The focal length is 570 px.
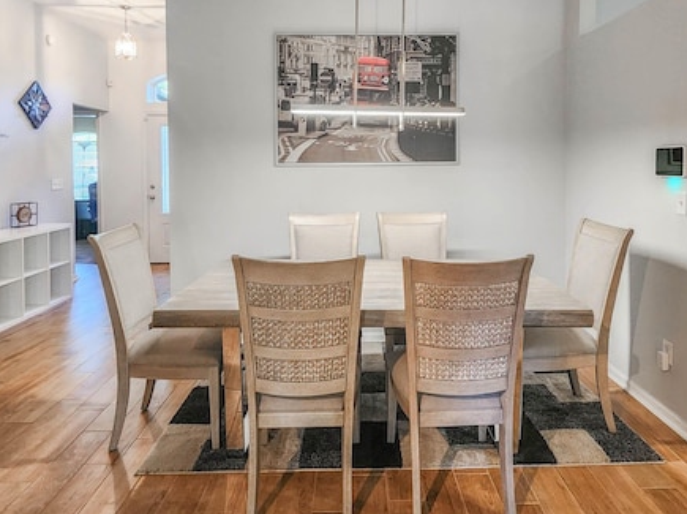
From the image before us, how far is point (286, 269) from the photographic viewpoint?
192 cm

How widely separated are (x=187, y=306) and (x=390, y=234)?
1.57 m

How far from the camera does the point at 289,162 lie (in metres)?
4.10

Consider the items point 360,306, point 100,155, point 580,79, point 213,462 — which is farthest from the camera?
point 100,155

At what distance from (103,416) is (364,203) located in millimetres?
2148

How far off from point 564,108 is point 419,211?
4.21 feet

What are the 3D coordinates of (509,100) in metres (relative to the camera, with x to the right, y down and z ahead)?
(1.20, -1.13, 4.05)

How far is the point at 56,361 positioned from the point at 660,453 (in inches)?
140

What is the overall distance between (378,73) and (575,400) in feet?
7.78

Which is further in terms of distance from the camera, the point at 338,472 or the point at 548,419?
the point at 548,419

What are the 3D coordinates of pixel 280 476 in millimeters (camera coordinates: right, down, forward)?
(-258, 893, 2438)

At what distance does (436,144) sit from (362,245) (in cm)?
91

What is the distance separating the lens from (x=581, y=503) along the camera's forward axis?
87.6 inches

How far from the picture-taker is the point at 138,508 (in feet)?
7.31

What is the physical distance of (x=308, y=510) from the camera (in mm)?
2208

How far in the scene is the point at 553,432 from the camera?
2.78 m

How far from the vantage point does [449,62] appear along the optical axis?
4.02 metres

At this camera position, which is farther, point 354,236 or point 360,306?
point 354,236

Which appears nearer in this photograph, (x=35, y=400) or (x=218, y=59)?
(x=35, y=400)

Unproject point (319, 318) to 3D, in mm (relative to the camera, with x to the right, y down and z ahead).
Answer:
(-80, 207, 1988)

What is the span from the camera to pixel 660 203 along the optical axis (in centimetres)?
285

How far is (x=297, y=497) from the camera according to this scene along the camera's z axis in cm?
229

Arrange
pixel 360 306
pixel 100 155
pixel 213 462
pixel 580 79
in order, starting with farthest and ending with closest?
pixel 100 155
pixel 580 79
pixel 213 462
pixel 360 306
